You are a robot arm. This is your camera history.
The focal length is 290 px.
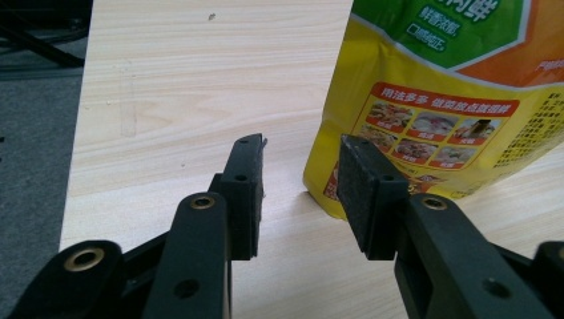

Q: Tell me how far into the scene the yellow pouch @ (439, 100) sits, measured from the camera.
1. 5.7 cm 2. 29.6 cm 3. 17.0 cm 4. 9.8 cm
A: 4
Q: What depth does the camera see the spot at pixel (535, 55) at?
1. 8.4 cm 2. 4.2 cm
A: 1
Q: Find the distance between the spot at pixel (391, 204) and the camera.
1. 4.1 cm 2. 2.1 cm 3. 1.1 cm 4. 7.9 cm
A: 4
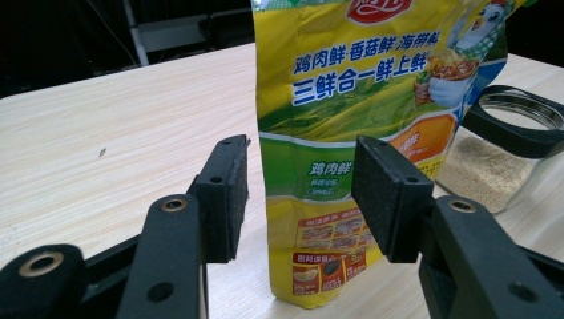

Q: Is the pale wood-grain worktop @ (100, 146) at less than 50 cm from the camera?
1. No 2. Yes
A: 2
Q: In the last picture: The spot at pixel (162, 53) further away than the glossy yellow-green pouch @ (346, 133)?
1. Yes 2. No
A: 1
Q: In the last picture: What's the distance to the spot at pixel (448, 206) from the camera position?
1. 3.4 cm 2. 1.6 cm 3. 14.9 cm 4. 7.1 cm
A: 4
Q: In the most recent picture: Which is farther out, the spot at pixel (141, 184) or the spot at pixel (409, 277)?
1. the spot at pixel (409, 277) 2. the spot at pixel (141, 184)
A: 2
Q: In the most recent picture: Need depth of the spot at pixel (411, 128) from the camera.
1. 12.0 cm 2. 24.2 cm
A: 1
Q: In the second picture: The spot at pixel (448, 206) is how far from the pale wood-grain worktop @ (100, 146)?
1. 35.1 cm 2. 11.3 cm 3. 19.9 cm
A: 1
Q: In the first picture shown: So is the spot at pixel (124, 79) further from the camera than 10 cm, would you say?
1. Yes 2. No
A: 1
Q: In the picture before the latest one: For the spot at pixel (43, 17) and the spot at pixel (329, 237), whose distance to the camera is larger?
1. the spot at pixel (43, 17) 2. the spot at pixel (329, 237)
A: 1
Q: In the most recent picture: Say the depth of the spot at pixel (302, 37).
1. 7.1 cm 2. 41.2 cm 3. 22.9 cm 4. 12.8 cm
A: 1
